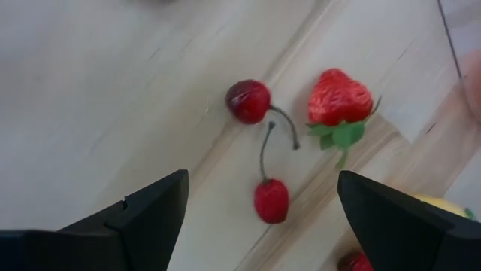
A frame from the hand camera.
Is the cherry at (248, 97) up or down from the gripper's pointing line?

Move up.

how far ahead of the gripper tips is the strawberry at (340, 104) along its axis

Estimated 1.8 centimeters.

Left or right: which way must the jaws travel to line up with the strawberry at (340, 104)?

Right, that's it.

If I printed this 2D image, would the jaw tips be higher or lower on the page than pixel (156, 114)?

In the 2D image, the jaw tips appear lower than pixel (156, 114).

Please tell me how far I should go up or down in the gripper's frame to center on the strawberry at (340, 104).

Go 3.1 centimeters up.

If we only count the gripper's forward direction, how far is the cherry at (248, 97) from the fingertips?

Something like 2.0 centimeters.

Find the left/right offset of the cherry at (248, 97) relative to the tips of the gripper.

Just about 0.7 centimeters left.

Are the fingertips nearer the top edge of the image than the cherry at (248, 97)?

No.

